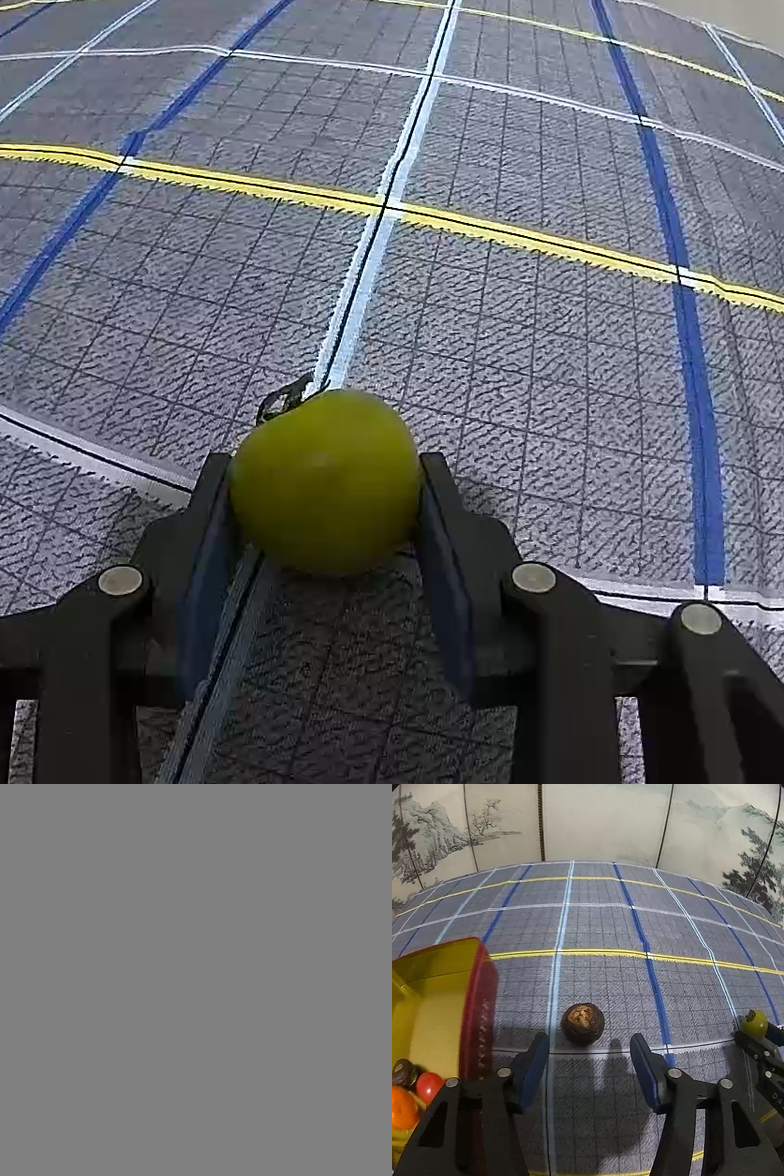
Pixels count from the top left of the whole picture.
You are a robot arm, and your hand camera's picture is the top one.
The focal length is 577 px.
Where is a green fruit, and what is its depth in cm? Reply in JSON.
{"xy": [325, 479], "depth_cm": 9.8}
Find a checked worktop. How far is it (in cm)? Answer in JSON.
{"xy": [514, 268], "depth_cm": 17.2}
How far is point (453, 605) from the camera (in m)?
0.076
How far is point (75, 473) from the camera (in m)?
0.132
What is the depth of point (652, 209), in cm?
19.1
